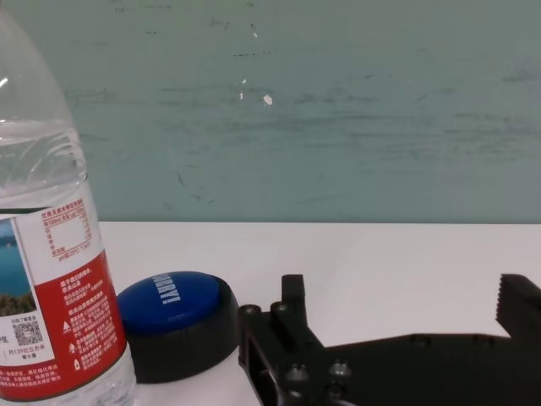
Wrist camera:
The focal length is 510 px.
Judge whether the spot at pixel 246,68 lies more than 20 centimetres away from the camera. Yes
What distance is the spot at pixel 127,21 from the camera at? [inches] 19.4 inches
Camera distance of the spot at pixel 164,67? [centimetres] 49.9 centimetres
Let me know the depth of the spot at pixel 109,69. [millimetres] 516 millimetres
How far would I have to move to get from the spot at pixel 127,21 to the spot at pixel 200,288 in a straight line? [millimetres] 305 millimetres
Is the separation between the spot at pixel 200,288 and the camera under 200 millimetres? No
